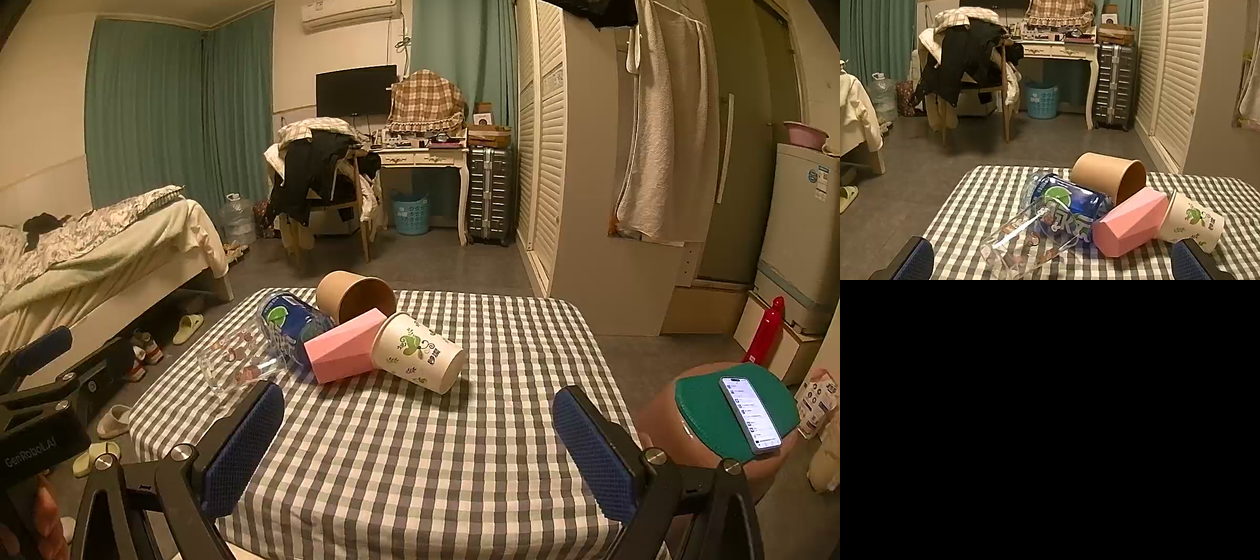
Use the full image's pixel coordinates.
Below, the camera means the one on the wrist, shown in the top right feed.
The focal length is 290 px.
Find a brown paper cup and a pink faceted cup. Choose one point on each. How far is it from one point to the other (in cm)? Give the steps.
Brown paper cup: at (1110, 175), depth ~ 38.4 cm
Pink faceted cup: at (1131, 224), depth ~ 32.1 cm
Offset in the image plane ~ 5.6 cm
Depth offset = 38.4 - 32.1 = 6.3 cm
Total distance = sqrt(offset in the image plane**2 + depth offset**2) = sqrt(5.6**2 + 6.3**2) = 8.4 cm
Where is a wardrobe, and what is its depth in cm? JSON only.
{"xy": [1185, 24], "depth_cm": 137.4}
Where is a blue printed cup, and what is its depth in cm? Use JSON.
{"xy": [1067, 207], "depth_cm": 34.1}
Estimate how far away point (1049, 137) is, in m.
2.18
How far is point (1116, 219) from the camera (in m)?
0.33
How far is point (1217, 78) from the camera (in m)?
1.07
